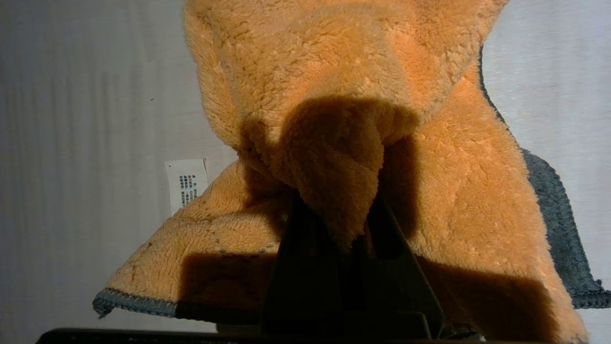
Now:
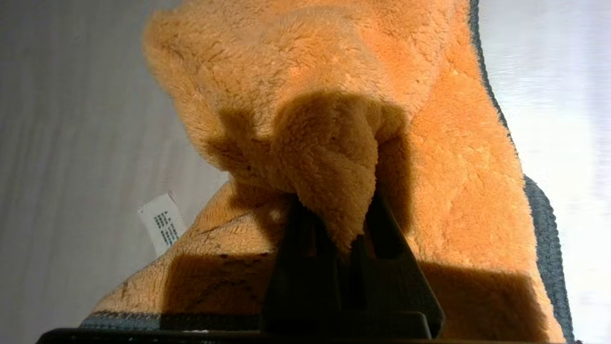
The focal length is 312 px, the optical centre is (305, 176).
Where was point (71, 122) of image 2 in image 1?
out of view
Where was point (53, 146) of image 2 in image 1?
out of view
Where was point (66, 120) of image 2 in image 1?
out of view
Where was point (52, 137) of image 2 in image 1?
out of view
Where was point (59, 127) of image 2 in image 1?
out of view
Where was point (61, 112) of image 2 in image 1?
out of view
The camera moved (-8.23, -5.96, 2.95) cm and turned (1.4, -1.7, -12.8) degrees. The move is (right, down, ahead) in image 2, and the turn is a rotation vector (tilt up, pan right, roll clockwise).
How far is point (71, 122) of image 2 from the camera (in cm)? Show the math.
Same point in image 1: out of view, so can't triangulate
Depth by eye: about 30.9 cm
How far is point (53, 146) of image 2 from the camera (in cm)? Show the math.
Same point in image 1: out of view, so can't triangulate
Depth by eye: about 31.3 cm
